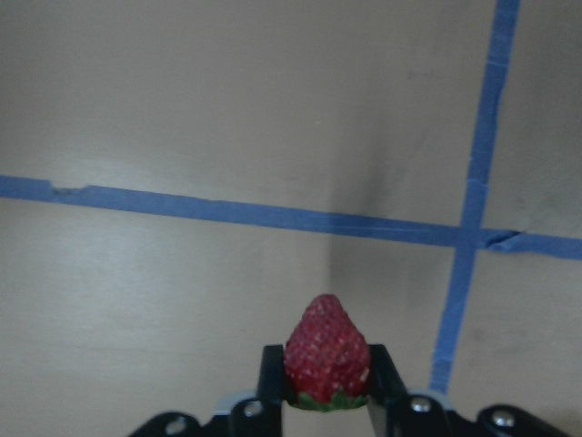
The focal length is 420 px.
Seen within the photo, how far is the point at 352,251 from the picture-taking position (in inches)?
7.68

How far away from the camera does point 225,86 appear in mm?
180

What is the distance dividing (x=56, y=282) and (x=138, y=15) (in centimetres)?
12.6

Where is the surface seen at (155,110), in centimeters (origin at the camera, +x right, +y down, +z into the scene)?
(-5.9, -4.7, 18.2)

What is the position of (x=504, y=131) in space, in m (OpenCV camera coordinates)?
(0.092, -0.038, 0.184)

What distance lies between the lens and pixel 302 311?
20.1 centimetres

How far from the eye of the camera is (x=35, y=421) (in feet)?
0.701

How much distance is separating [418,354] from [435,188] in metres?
0.081

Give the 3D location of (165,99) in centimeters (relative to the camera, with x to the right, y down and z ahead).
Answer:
(-5.5, -5.1, 18.1)

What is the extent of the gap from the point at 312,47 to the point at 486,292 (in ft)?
0.449

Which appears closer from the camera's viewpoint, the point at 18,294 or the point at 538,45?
the point at 538,45

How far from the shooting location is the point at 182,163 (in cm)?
18.7

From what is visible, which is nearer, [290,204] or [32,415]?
[290,204]

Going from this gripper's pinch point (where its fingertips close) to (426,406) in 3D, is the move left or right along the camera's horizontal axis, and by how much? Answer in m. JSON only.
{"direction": "right", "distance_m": 0.023}

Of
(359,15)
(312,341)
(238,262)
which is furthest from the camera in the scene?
(238,262)

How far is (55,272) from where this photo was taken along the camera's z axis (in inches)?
7.77

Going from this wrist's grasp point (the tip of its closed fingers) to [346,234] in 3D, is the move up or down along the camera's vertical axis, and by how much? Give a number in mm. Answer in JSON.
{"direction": "up", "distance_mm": 51}

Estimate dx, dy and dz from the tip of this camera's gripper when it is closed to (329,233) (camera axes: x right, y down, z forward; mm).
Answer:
(5, -51, 33)

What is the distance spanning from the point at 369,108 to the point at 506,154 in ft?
0.210

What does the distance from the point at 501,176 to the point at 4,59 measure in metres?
0.221

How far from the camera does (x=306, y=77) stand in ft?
0.588

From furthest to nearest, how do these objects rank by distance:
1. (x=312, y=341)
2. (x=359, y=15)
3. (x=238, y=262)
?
(x=238, y=262), (x=359, y=15), (x=312, y=341)

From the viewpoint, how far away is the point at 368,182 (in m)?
0.189

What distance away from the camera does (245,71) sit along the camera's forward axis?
0.179 meters

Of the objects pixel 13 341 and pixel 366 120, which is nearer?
pixel 366 120

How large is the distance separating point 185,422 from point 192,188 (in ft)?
0.352

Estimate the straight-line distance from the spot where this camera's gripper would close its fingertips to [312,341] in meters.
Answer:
0.032
